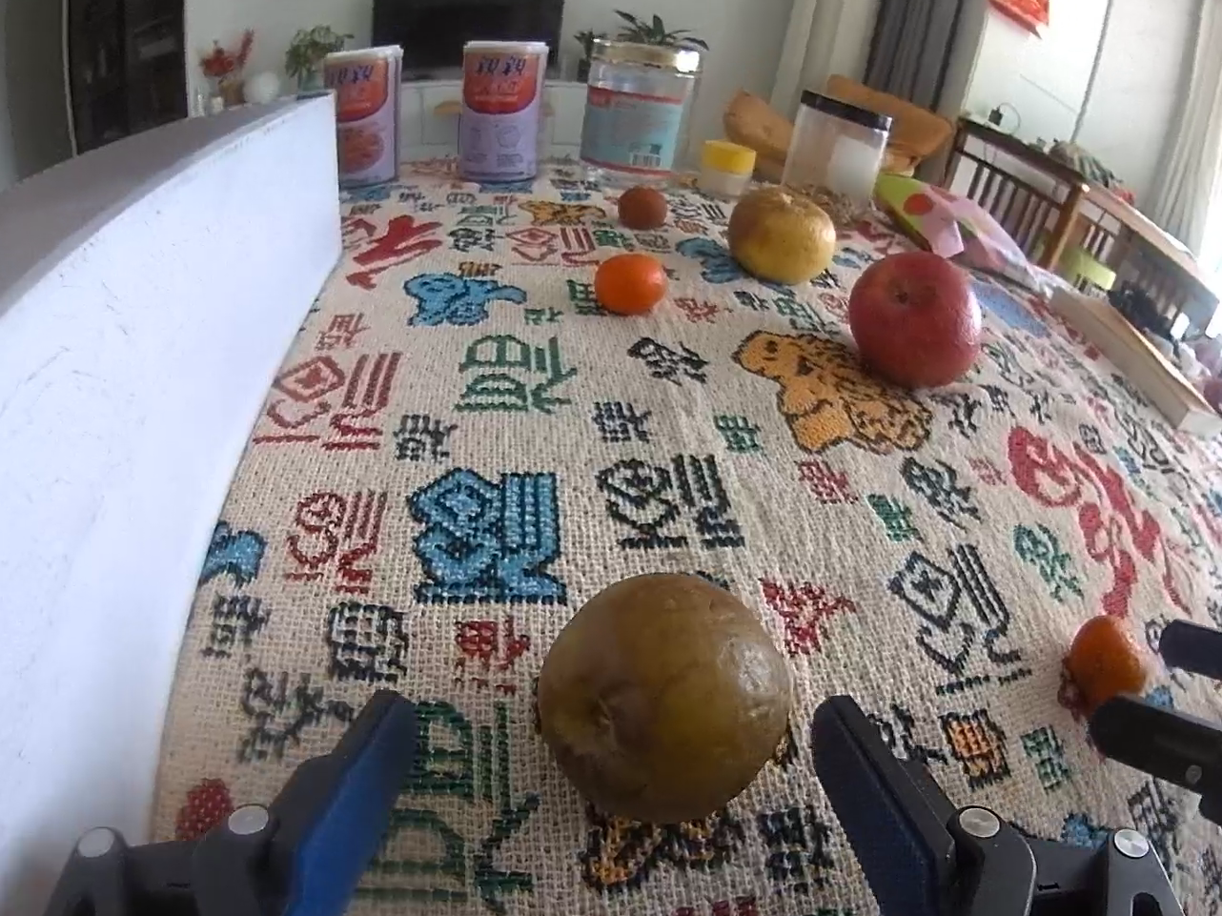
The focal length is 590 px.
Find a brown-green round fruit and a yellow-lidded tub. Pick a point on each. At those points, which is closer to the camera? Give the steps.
Brown-green round fruit: pixel (665, 694), depth ≈ 9.4 cm
Yellow-lidded tub: pixel (727, 167), depth ≈ 41.9 cm
Depths: 9.4 < 41.9
Closer to the camera: brown-green round fruit
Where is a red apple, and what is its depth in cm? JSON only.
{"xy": [915, 319], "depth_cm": 22.2}
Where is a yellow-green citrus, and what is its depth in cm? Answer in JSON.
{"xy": [782, 234], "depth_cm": 28.6}
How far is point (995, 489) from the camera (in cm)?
21.6
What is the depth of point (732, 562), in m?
0.168
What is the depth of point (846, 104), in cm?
36.3
